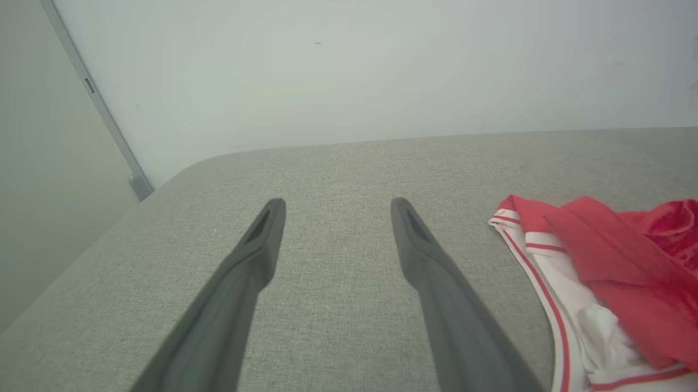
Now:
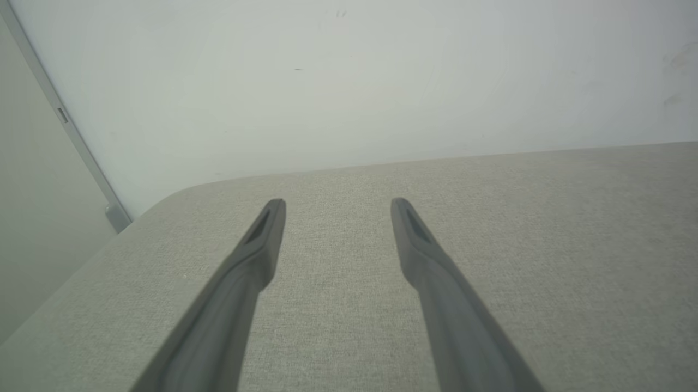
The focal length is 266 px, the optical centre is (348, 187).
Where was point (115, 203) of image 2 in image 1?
[138, 173]
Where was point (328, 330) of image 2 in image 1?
[348, 277]
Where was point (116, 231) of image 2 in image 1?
[139, 199]
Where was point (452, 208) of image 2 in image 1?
[467, 179]
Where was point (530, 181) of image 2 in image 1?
[546, 157]
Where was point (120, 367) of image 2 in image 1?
[158, 304]
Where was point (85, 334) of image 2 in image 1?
[123, 277]
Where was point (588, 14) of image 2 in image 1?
out of view
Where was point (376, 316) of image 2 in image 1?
[392, 267]
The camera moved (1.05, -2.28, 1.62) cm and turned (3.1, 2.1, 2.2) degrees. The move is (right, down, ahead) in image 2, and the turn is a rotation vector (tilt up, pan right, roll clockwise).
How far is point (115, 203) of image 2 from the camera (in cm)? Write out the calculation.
In image 1: (138, 173)
Lens distortion: too large to triangulate
Estimated depth ≈ 76.7 cm
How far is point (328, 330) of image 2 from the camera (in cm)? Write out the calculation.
In image 1: (348, 277)
Lens distortion: small
Without the rotation = (348, 277) rotated by (-3.1, -2.1, -2.2) degrees = (342, 294)
Parallax in y = 294 - 330 = -36 px
Pixels from centre = 294 - 187 = 107 px
Depth = (focal length × move down - pixels from centre × move ahead) / parallax = (266 × (-2.28) - 107 × 1.62) / (-36) = (-606.48 - 173.34) / (-36) = -779.82 / (-36) = 21.7 cm
